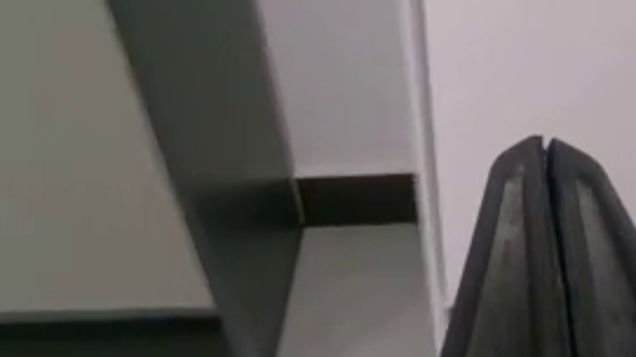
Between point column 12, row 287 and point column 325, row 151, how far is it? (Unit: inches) 13.8 in
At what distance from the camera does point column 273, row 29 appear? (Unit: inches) 32.5 in
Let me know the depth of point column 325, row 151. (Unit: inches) 35.7 in
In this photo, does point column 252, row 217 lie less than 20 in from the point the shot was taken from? no
